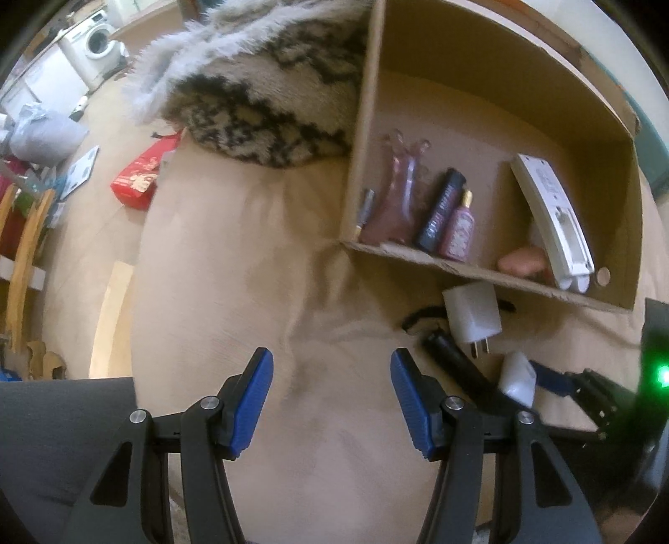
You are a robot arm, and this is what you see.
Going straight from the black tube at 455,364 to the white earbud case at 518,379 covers 0.052 m.
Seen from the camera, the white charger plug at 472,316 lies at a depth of 0.162 m.
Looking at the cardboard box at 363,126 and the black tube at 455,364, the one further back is the black tube.
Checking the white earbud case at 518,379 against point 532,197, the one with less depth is the white earbud case at 518,379.
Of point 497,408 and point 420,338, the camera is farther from point 420,338.
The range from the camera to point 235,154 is 0.201 m.
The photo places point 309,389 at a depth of 0.165 m.
